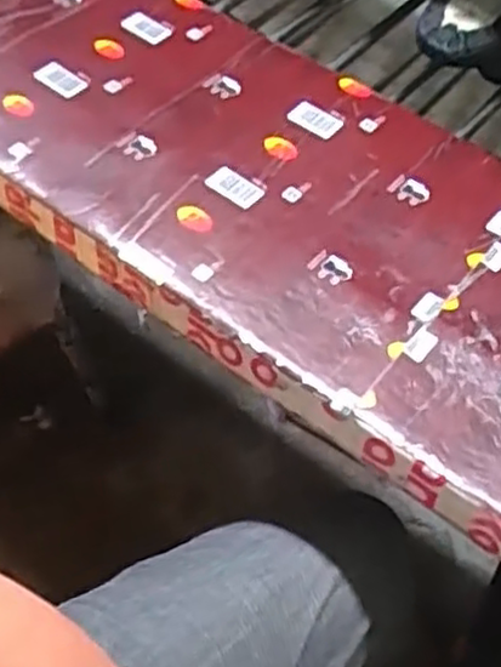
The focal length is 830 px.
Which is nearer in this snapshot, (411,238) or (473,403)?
(473,403)

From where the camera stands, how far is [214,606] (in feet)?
1.744

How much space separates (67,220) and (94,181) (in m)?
0.038

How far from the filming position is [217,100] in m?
0.652

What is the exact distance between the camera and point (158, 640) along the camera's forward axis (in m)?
0.519

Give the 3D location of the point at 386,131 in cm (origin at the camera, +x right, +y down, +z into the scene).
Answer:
(10.3, -15.3, 62.5)

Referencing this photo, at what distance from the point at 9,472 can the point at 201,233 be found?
0.831 meters

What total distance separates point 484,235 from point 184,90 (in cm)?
26.4

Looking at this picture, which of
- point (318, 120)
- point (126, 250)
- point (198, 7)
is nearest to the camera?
point (126, 250)

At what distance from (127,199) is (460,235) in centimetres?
23.0

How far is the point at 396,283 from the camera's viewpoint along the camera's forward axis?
1.774 feet

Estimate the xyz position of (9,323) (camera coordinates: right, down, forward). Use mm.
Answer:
(-278, -12, 976)

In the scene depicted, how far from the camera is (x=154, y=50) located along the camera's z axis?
0.693 m

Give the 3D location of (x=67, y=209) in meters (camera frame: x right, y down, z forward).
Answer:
(-0.128, -0.087, 0.591)

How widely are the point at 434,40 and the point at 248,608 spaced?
1.444ft

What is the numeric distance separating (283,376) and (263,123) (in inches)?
8.71

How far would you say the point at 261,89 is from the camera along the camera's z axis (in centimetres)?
66.0

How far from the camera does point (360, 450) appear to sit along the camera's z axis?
493mm

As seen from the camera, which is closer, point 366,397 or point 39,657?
point 39,657

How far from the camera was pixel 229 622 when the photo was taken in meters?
0.526

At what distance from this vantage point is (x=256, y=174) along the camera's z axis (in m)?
0.602

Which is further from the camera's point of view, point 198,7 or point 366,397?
point 198,7

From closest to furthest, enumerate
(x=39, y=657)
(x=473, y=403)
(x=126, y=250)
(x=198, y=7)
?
(x=39, y=657) < (x=473, y=403) < (x=126, y=250) < (x=198, y=7)
